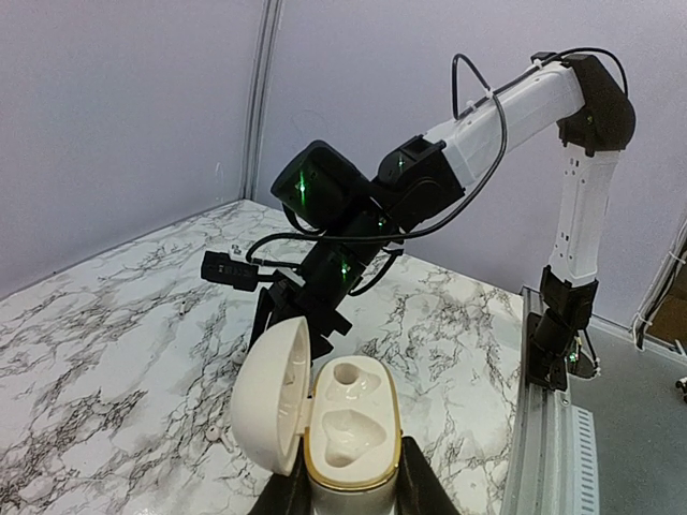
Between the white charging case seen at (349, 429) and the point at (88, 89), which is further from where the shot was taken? point at (88, 89)
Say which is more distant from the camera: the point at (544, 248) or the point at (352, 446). point at (544, 248)
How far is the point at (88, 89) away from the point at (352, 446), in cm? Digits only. 65.4
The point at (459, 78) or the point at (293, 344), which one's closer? point at (293, 344)
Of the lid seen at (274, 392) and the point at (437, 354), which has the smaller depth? lid seen at (274, 392)
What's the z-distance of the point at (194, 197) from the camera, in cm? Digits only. 77.6
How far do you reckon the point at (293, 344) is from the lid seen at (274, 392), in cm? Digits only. 1.7
